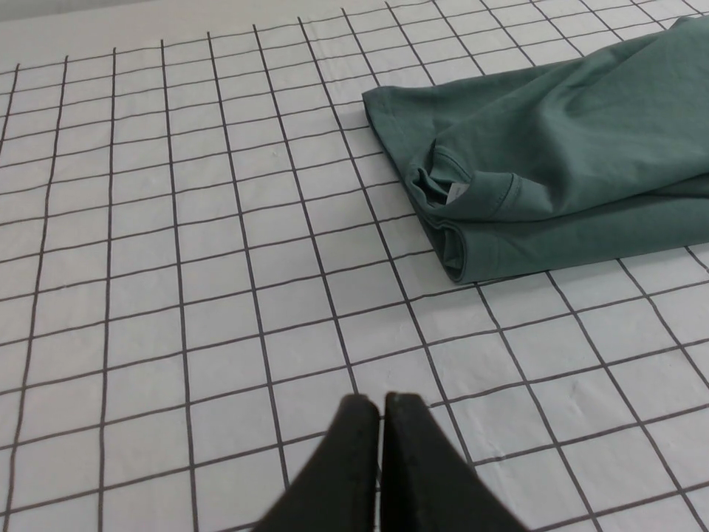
Quick one: the point at (263, 301) or the point at (272, 169), which is farther out from the camera? -> the point at (272, 169)
Checking: how far is the point at (18, 355) from my camera right now? -> 16.5 inches
Depth reading at the point at (303, 265)? -> 17.7 inches
What's the difference between how far the point at (278, 65) is and how far the point at (94, 315) is from the camera? -> 7.5 inches
Less than 30 inches from the camera: is that where the point at (35, 355) is? (yes/no) -> yes
Distance, the point at (278, 65) to the point at (35, 355)? -> 13.5 inches
